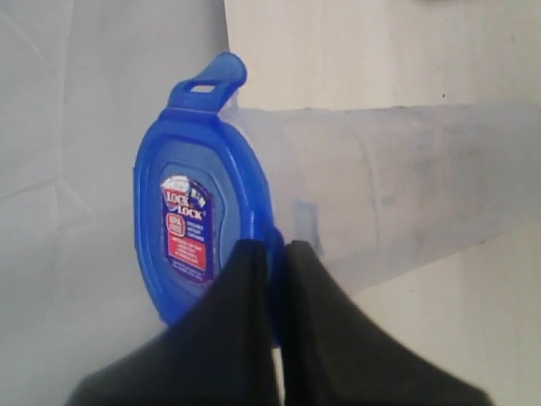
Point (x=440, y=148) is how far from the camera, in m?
0.174 m
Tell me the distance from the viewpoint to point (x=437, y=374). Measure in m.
0.062 m
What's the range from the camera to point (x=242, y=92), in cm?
47.4 cm
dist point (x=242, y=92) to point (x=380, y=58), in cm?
20.0 cm
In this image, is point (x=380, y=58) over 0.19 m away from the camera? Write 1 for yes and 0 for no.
1
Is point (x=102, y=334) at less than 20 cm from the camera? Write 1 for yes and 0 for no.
0
